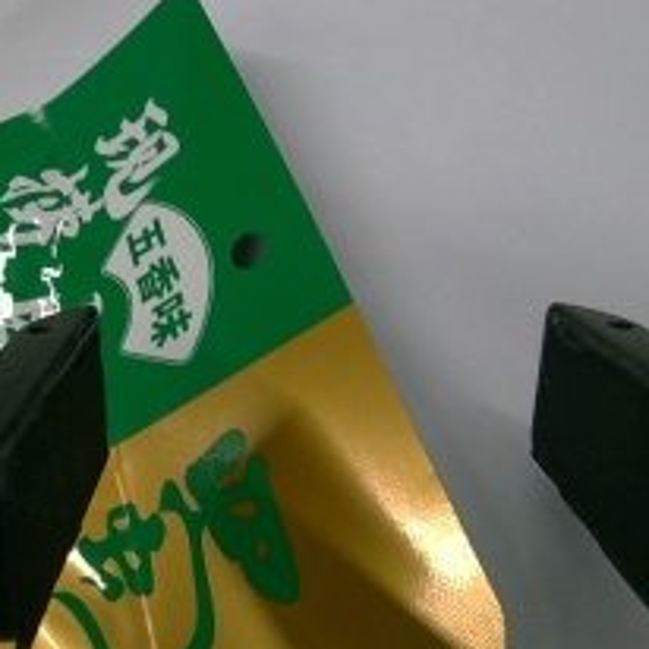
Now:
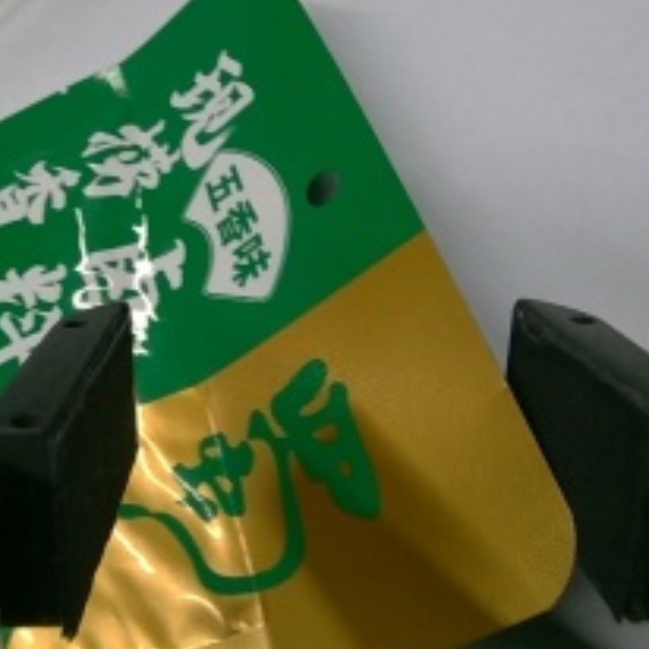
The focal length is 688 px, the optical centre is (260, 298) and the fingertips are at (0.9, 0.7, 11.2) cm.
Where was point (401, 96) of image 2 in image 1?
[331, 151]
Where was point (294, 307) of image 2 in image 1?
[214, 372]
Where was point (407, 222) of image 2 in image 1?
[334, 292]
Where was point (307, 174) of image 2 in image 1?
[232, 234]
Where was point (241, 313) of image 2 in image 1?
[158, 375]
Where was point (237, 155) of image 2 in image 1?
[161, 208]
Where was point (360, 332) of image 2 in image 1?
[283, 403]
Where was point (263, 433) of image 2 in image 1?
[176, 505]
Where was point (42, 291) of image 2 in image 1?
out of view
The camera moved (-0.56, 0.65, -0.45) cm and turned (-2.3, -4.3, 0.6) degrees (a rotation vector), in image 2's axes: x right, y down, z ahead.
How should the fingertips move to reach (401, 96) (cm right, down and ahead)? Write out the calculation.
Match in image 1: (331, 151)
Lens distortion: small
With the camera's turn undone = (331, 151) rotated by (2.3, 4.3, -0.6) degrees = (383, 119)
Shift in y = 119 - 96 = 23 px
Pixels from centre = 119 - 298 = -179 px
Depth = (focal length * move down - pixels from centre * move ahead) / shift = (688 * 0.65 - (-179) * (-0.45)) / 23 = (447.2 - 80.55) / 23 = 366.65 / 23 = 15.9 cm
Right of the camera = (x - centre x) * depth / focal length = (401 - 260) * 15.9 / 688 = 3.3 cm
Down from the camera = (y - centre y) * depth / focal length = (96 - 298) * 15.9 / 688 = -4.7 cm
From the fingertips = (right, down, depth) - fingertips = (3.3, -4.7, 15.9) - (0.9, 0.7, 11.2) = (2.4, -5.4, 4.7) cm
Between the fingers? no
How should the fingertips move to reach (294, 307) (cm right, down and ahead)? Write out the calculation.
Match in image 1: (214, 372)
Lens distortion: small
With the camera's turn undone = (214, 372) rotated by (2.3, 4.3, -0.6) degrees = (266, 344)
Shift in y = 344 - 307 = 37 px
Pixels from centre = 344 - 298 = 46 px
Depth = (focal length * move down - pixels from centre * move ahead) / shift = (688 * 0.65 - 46 * (-0.45)) / 37 = (447.2 - (-20.7)) / 37 = 467.9 / 37 = 12.6 cm
Right of the camera = (x - centre x) * depth / focal length = (294 - 260) * 12.6 / 688 = 0.6 cm
Down from the camera = (y - centre y) * depth / focal length = (307 - 298) * 12.6 / 688 = 0.2 cm
From the fingertips = (right, down, depth) - fingertips = (0.6, 0.2, 12.6) - (0.9, 0.7, 11.2) = (-0.3, -0.5, 1.4) cm
Between the fingers? maybe
